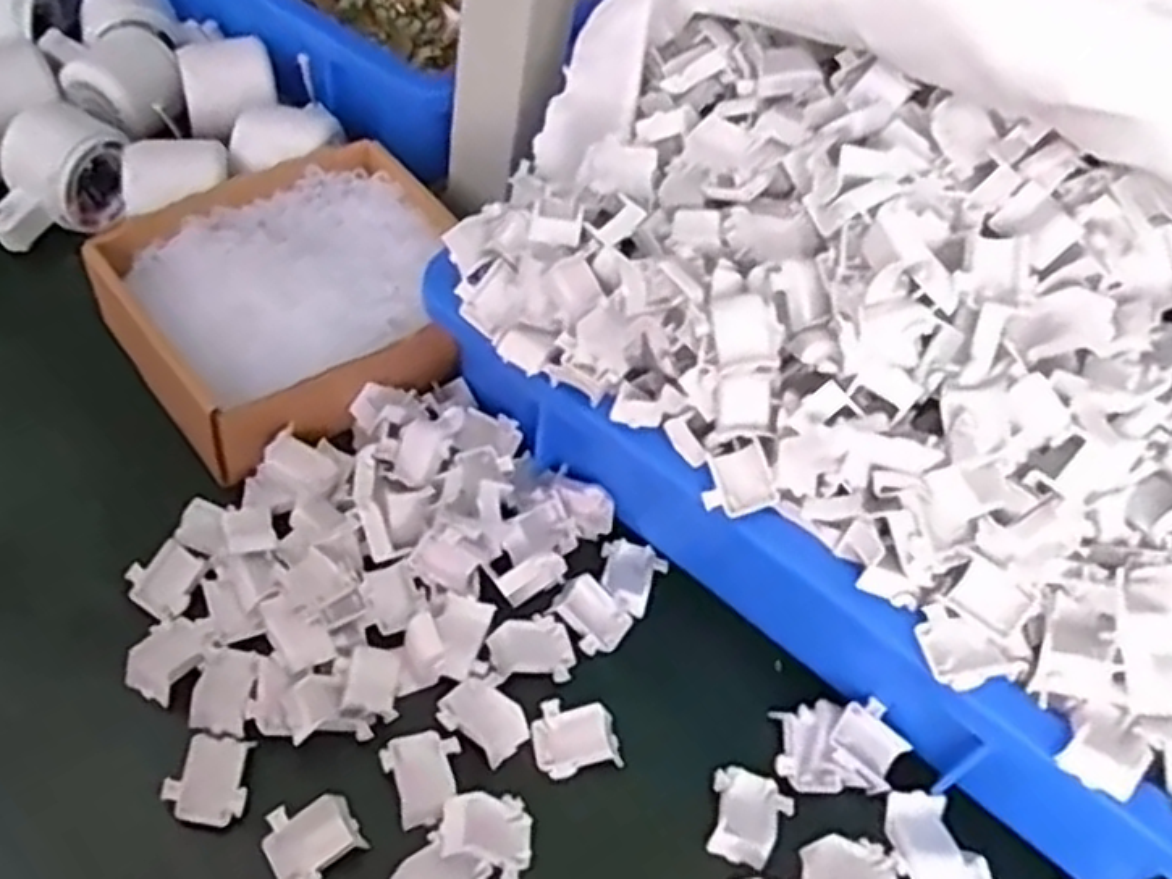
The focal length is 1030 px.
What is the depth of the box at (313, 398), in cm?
51.7
